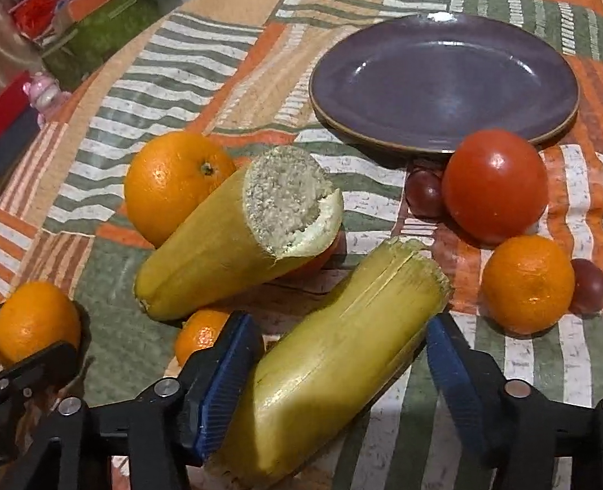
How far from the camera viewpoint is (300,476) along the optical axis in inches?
4.07

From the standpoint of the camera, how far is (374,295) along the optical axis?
10.0 cm

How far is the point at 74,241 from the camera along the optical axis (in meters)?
0.216

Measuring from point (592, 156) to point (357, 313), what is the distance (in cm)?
15.7

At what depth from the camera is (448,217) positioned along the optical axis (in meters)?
0.153

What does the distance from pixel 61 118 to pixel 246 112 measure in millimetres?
226

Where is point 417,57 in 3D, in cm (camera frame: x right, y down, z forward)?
(8.6, -14.4, 22.9)

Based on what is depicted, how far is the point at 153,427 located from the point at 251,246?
50 mm

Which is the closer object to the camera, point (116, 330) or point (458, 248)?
point (458, 248)

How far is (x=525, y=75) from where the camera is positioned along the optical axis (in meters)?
0.186

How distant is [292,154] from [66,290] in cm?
19.2

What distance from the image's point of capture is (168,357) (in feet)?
0.474

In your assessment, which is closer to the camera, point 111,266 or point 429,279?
point 429,279

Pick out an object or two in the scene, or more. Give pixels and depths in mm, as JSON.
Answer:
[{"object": "purple plate", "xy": [444, 82], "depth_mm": 205}, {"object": "red tomato", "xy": [494, 184], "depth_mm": 118}, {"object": "small mandarin", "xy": [201, 333], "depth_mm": 126}]

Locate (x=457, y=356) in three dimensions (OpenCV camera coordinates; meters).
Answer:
(0.041, 0.030, 0.084)

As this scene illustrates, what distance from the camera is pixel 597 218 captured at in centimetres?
12.7

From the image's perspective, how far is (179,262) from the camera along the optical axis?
0.119 m

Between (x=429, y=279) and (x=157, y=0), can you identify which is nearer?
(x=429, y=279)
